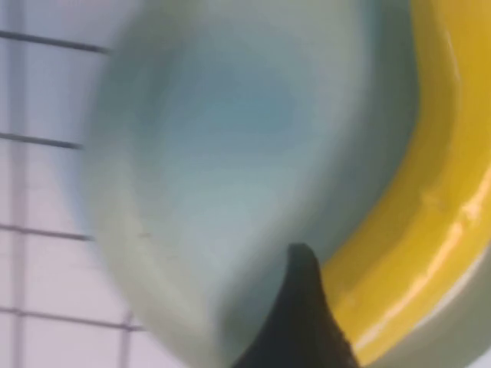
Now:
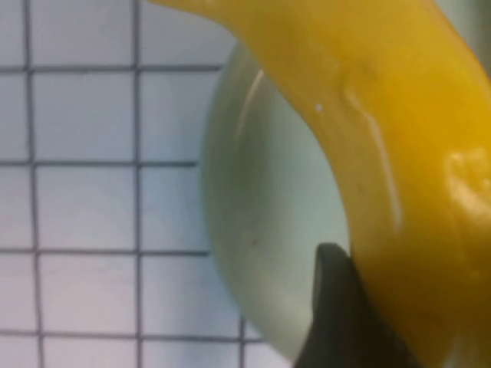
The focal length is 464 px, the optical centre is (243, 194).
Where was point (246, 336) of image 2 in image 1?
[132, 325]
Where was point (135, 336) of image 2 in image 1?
[12, 310]
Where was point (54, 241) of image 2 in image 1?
out of view
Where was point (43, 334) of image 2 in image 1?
out of view
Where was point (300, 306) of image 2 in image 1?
[188, 301]
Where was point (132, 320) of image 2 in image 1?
[14, 294]
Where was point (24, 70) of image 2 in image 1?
out of view
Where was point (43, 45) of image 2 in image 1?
out of view
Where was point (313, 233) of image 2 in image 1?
[211, 232]
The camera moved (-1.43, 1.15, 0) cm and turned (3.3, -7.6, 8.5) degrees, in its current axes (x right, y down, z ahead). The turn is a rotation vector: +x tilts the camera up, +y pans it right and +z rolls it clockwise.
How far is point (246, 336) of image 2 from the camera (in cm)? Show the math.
Match in image 1: (132, 325)
Lens distortion: small
With the camera's turn undone = (132, 325) rotated by (-3.3, 7.6, -8.5) degrees = (216, 362)
Shift in x = 216 − 246 = -30 px
Pixels from centre = 216 − 243 = -27 px
Depth = (focal length × move right − pixels from centre × move ahead) / shift = (464 × (-1.43) − (-27) × 0) / (-30) = (-663.52 − 0) / (-30) = -663.52 / (-30) = 22.1 cm
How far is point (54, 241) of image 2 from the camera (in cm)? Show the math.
Match in image 1: out of view, so can't triangulate
Depth ≈ 22.5 cm
